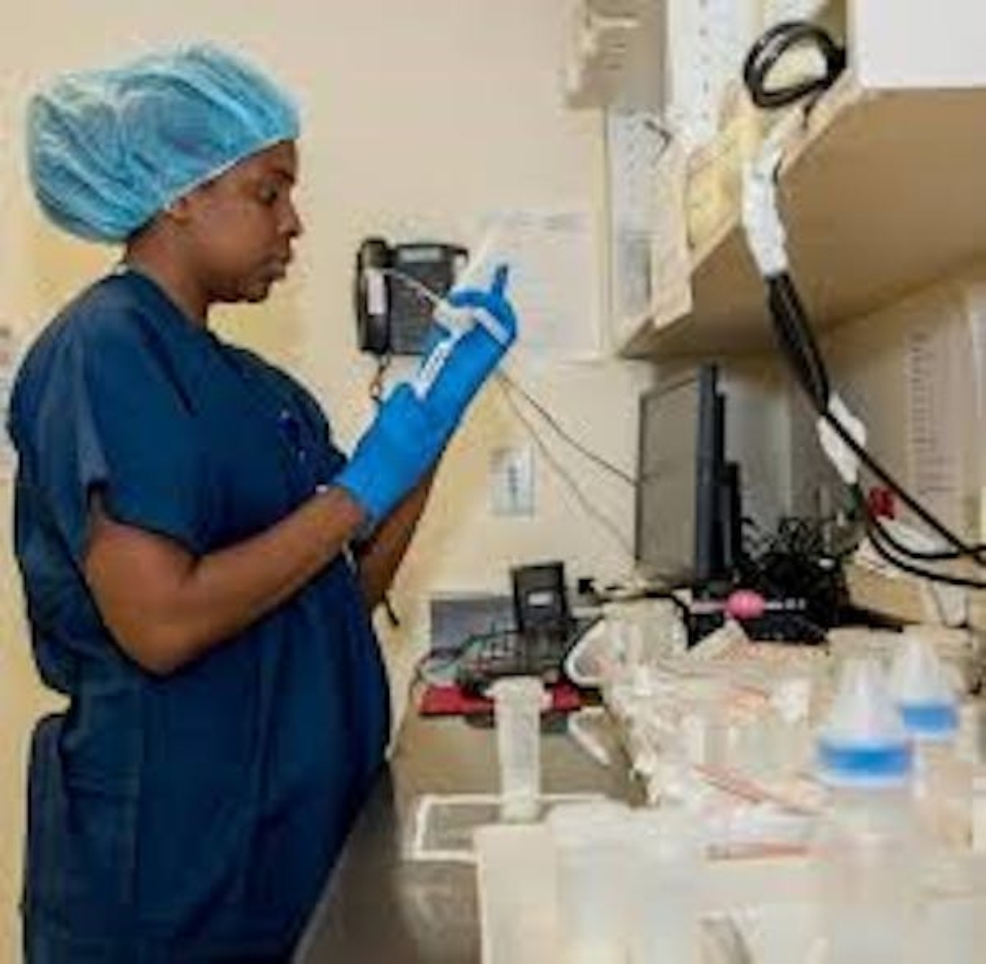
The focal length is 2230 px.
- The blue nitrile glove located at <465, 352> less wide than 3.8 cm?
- Nope.
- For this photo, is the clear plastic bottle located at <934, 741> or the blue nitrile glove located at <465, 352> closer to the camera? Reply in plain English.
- The nearer to the camera, of the clear plastic bottle located at <934, 741> and the blue nitrile glove located at <465, 352>, is the clear plastic bottle.
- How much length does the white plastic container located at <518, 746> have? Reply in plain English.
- The actual length of the white plastic container located at <518, 746> is close to 13 cm.
